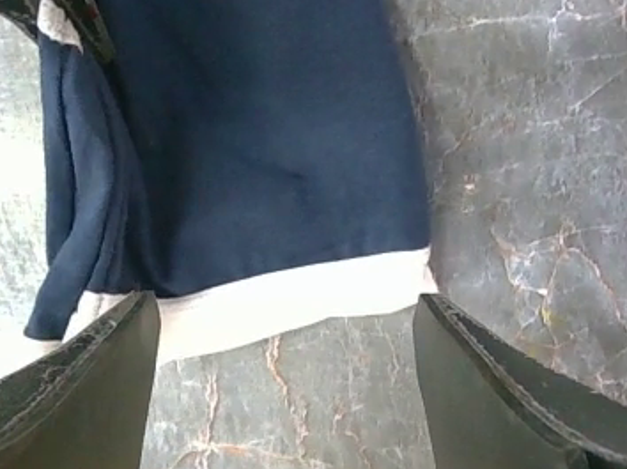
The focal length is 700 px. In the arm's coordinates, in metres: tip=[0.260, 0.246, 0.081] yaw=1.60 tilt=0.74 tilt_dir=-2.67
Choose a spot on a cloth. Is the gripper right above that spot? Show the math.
Cloth: at (236, 163)
Where the gripper would land: (360, 248)
Error right in the picture ≈ -0.040 m
Error up in the picture ≈ 0.023 m
Picture right, in the arm's axes = (cos(yaw), sin(yaw)) = (cos(1.60), sin(1.60)) = (-0.029, 1.000)
Picture up, in the arm's axes = (-sin(yaw), cos(yaw)) = (-1.000, -0.029)
Move = error right × picture right + error up × picture up = -0.040 × (-0.029, 1.000) + 0.023 × (-1.000, -0.029) = (-0.022, -0.041) m
Goal = tip + move = (0.260, 0.246) + (-0.022, -0.041) = (0.238, 0.205) m
Distance to move = √((-0.022)² + (-0.041)²) = 0.047 m
Lined up (within 0.02 m)? 0.047 ≥ 0.02, so no
